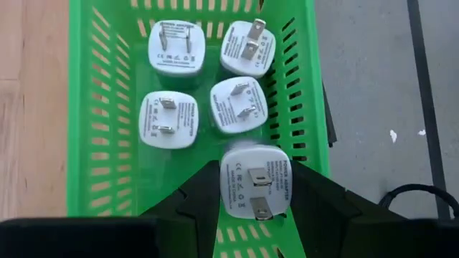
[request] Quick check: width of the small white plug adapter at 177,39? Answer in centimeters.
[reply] 3.0 cm.
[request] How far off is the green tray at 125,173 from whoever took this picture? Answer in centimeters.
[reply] 13.4 cm.
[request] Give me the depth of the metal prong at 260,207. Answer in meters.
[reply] 0.091 m.
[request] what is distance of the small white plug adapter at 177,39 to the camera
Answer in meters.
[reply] 0.125 m.
